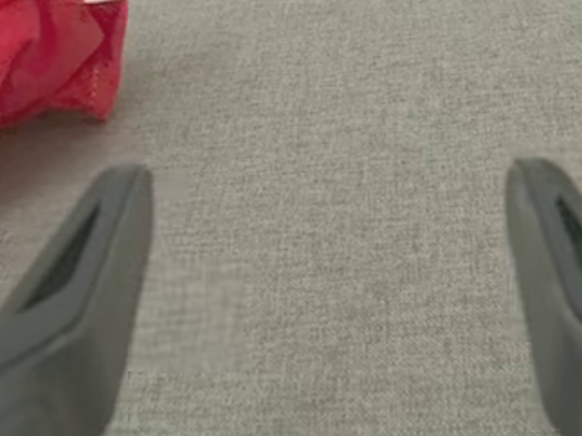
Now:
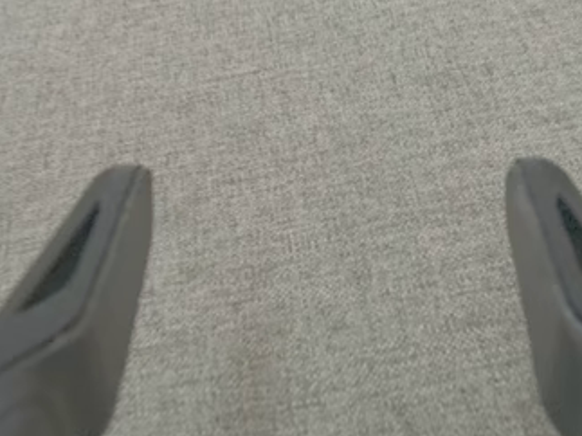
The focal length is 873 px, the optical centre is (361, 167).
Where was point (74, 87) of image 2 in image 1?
[387, 176]
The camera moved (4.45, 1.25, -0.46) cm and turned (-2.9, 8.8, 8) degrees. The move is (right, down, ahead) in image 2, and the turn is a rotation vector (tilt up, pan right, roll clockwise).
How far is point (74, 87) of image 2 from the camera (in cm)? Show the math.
Match in image 1: (387, 176)
Lens distortion: small
Without the rotation = (387, 176) rotated by (2.9, -8.8, -8) degrees = (251, 137)
Parallax in x = 251 - 74 = 177 px
Pixels from centre = 251 - 361 = -110 px
Depth = (focal length * move right - pixels from centre * move ahead) / parallax = (873 * 4.45 - (-110) * (-0.46)) / 177 = (3884.85 - 50.6) / 177 = 3834.25 / 177 = 21.7 cm
